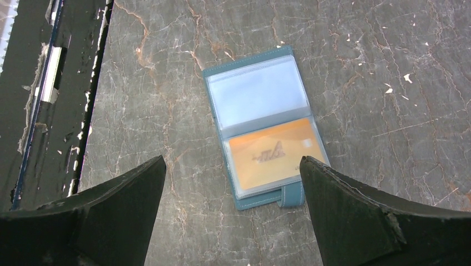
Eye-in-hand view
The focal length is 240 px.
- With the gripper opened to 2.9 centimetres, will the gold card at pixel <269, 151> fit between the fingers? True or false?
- false
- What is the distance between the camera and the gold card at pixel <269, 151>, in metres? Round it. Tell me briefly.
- Looking through the camera, the gold card at pixel <269, 151> is about 0.24 metres away.
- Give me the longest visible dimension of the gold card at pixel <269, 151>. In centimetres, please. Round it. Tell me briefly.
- The overall length of the gold card at pixel <269, 151> works out to 9 centimetres.
